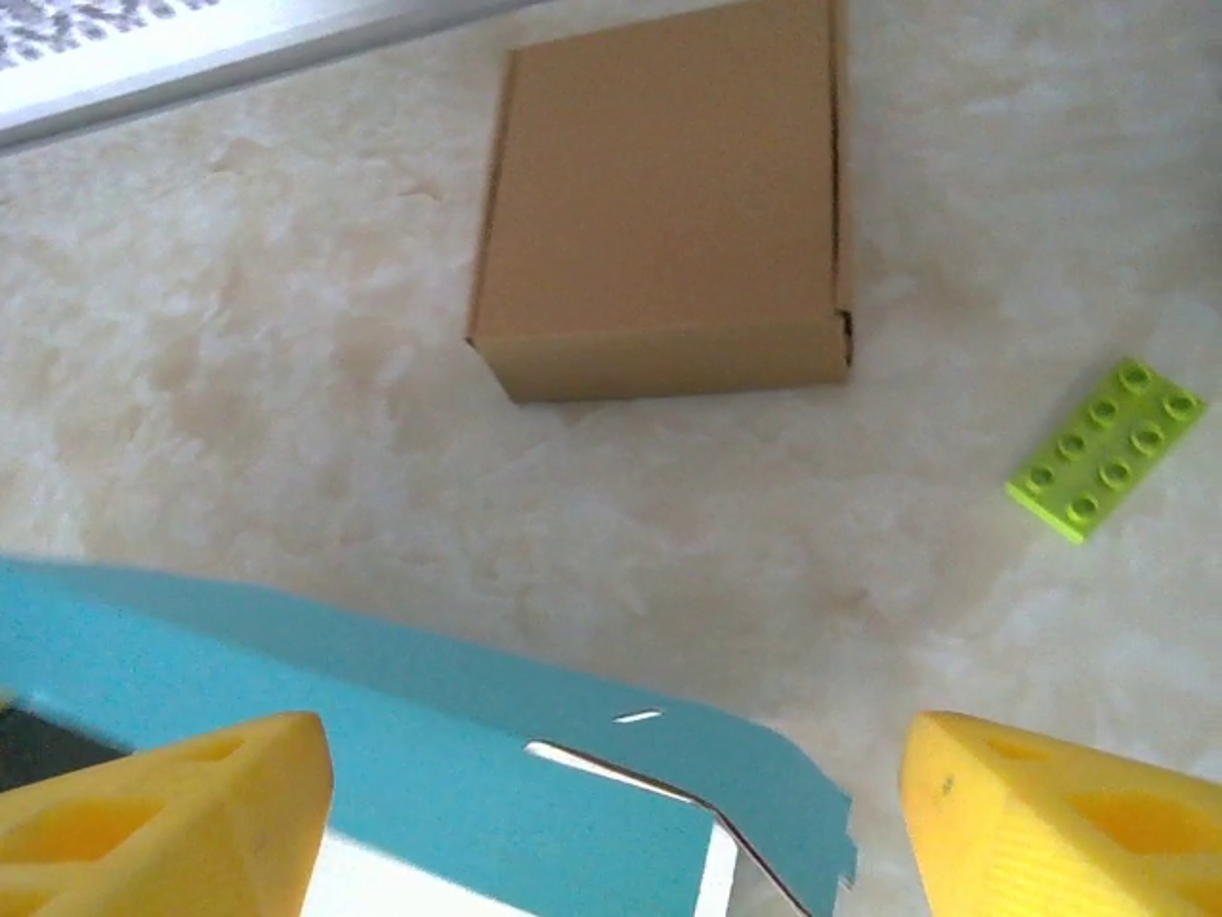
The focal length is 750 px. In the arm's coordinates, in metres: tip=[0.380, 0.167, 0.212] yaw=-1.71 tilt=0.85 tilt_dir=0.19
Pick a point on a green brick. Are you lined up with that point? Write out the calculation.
Green brick: pixel (1117, 434)
Where the gripper would land if lowered straight down: (800, 737)
Gap right in the image ≈ 0.118 m
Gap up in the image ≈ 0.098 m
Image right, in the arm's axes = (cos(yaw), sin(yaw)) = (cos(-1.71), sin(-1.71)) = (-0.139, -0.990)
Image up, in the arm's axes = (-sin(yaw), cos(yaw)) = (0.990, -0.139)
Move = gap right × image right + gap up × image up = 0.118 × (-0.139, -0.990) + 0.098 × (0.990, -0.139) = (0.081, -0.130) m
Target = tip + move = (0.380, 0.167) + (0.081, -0.130) = (0.461, 0.037) m
Length of the move = √(0.081² + (-0.130)²) = 0.153 m
Lined up (within 0.02 m)? 0.153 ≥ 0.02, so no
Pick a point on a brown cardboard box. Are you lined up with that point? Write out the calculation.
Brown cardboard box: pixel (663, 256)
Where the gripper would land if lowered straight down: (800, 737)
Gap right in the image ≈ -0.031 m
Gap up in the image ≈ 0.175 m
Image right, in the arm's axes = (cos(yaw), sin(yaw)) = (cos(-1.71), sin(-1.71)) = (-0.139, -0.990)
Image up, in the arm's axes = (-sin(yaw), cos(yaw)) = (0.990, -0.139)
Move = gap right × image right + gap up × image up = -0.031 × (-0.139, -0.990) + 0.175 × (0.990, -0.139) = (0.178, 0.006) m
Target = tip + move = (0.380, 0.167) + (0.178, 0.006) = (0.558, 0.173) m
Length of the move = √(0.178² + 0.006²) = 0.178 m
Lined up (within 0.02 m)? 0.178 ≥ 0.02, so no
